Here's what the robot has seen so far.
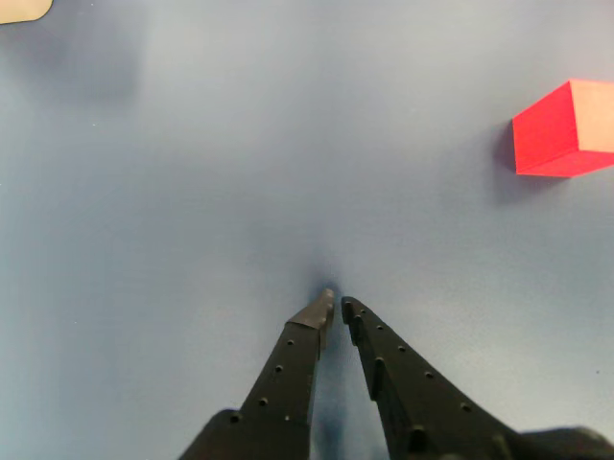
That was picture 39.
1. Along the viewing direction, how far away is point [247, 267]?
around 14.4 centimetres
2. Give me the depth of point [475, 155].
around 14.1 centimetres
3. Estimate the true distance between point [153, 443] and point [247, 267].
around 11.7 centimetres
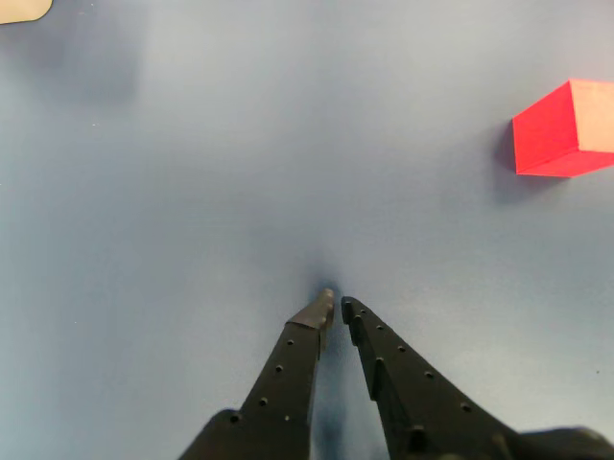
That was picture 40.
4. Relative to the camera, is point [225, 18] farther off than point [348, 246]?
yes
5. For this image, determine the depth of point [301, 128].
around 15.4 centimetres
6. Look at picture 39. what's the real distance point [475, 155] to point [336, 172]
around 8.3 centimetres
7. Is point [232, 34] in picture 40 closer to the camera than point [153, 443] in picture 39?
no
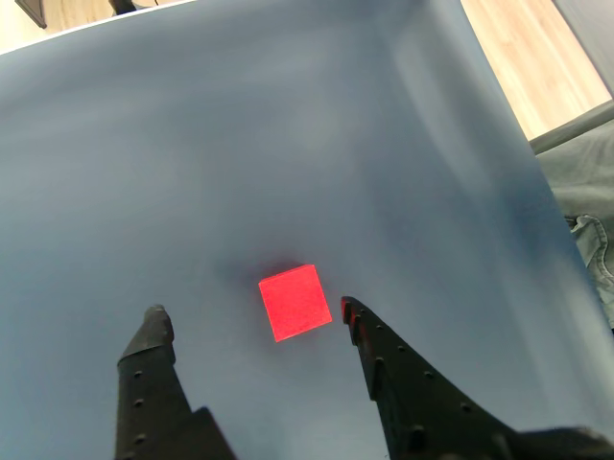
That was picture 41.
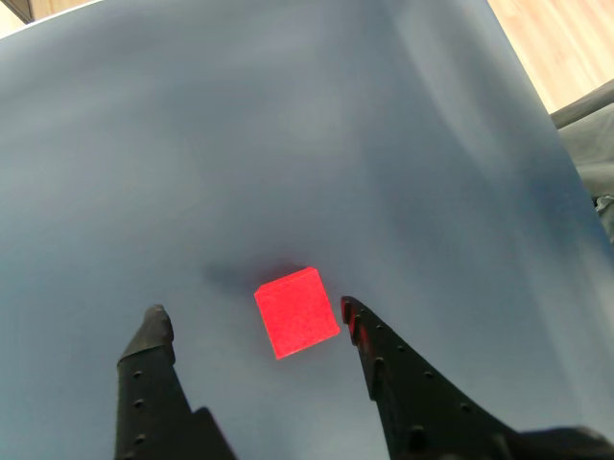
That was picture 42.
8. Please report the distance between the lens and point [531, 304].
around 16.9 centimetres
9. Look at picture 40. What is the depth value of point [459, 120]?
around 14.8 centimetres
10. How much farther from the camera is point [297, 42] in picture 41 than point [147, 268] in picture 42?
3.4 centimetres
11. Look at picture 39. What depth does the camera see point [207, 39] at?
around 16.5 centimetres
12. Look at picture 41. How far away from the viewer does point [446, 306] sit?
around 18.3 centimetres
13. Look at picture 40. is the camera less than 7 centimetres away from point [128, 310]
no
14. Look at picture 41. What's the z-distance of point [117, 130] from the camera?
around 17.2 centimetres
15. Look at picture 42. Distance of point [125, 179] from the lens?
around 15.8 centimetres
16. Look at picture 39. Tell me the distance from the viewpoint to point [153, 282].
around 14.9 centimetres
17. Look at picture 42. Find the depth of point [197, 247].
around 15.8 centimetres
